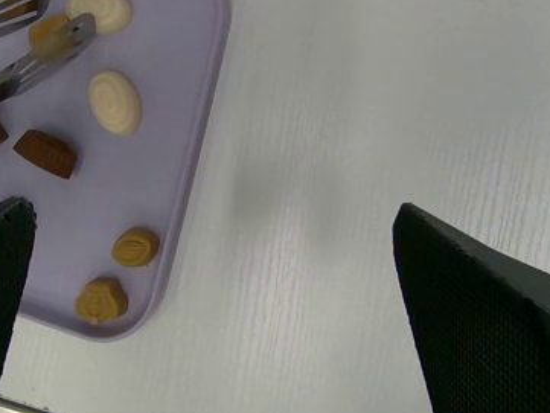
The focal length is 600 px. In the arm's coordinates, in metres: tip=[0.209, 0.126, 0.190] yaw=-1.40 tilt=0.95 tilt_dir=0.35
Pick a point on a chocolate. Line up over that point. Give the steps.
Chocolate: pixel (38, 147)
Spot straight below the gripper: (297, 192)
Offset right in the picture ≈ -0.141 m
Offset up in the picture ≈ 0.024 m
Picture right, in the arm's axes = (cos(yaw), sin(yaw)) = (cos(-1.40), sin(-1.40)) = (0.170, -0.985)
Picture up, in the arm's axes = (-sin(yaw), cos(yaw)) = (0.985, 0.170)
Move = offset right × picture right + offset up × picture up = -0.141 × (0.170, -0.985) + 0.024 × (0.985, 0.170) = (0.000, 0.143) m
New position = tip + move = (0.209, 0.126) + (0.000, 0.143) = (0.209, 0.269) m
Length of the move = √(0.000² + 0.143²) = 0.143 m
Already lined up (within 0.02 m)? 0.143 ≥ 0.02, so no
